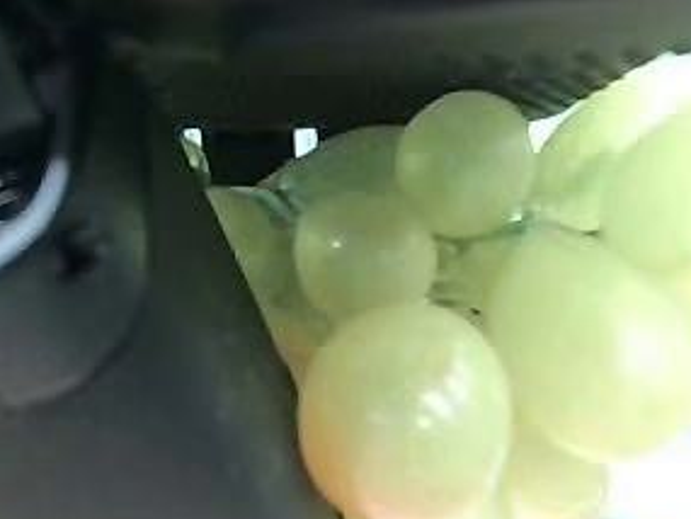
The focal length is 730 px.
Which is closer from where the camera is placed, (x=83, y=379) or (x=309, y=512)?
(x=83, y=379)

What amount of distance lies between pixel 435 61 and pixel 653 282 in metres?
0.035

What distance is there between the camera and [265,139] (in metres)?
0.127

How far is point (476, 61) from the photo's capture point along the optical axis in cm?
7.3

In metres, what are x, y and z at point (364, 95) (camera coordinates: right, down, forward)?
(0.002, -0.018, 0.082)

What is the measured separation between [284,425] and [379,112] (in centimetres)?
4.2

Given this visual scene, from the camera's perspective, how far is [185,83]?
0.069m

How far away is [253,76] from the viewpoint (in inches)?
2.70

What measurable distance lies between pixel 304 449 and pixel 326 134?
46 millimetres

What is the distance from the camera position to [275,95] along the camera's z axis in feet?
0.249

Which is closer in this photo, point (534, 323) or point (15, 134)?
point (15, 134)

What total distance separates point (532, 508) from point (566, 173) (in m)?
0.042

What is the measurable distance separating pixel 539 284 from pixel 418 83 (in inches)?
1.01

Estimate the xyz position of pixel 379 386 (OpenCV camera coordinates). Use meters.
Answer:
(0.003, 0.012, 0.070)

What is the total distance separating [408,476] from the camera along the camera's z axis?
0.227 feet

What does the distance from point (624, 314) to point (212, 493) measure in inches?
1.86

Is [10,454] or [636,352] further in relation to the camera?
[636,352]

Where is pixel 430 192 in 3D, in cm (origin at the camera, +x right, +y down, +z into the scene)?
(1.0, -0.8, 8.8)

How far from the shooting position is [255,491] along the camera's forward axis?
68 mm

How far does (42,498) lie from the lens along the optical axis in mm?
59

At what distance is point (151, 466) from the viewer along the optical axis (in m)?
0.061
